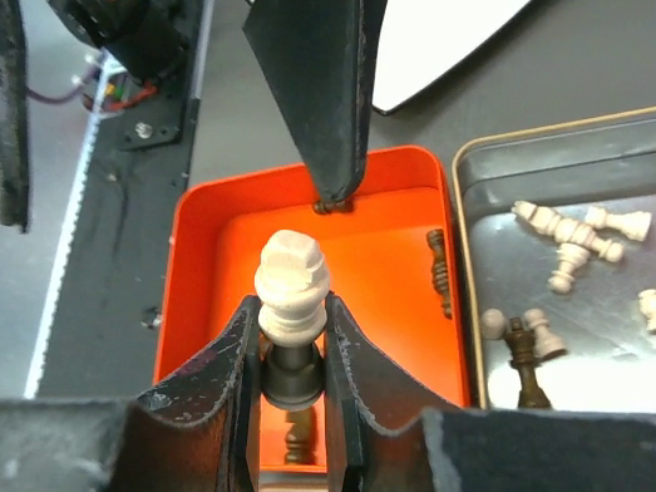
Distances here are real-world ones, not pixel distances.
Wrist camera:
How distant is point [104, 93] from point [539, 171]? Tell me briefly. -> The distance from point [539, 171] to point [104, 93] is 42.5 cm.
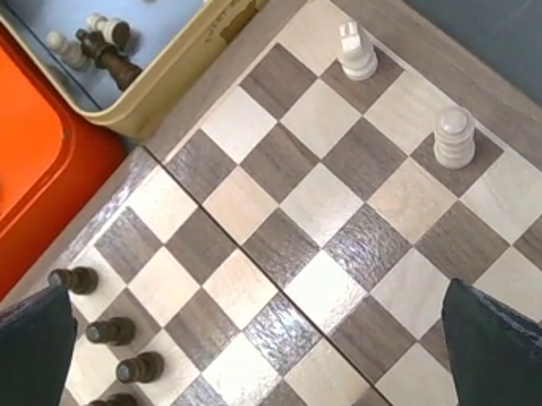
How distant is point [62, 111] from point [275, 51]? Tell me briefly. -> The distance from point [275, 51] to point [62, 111] is 11.4 cm.
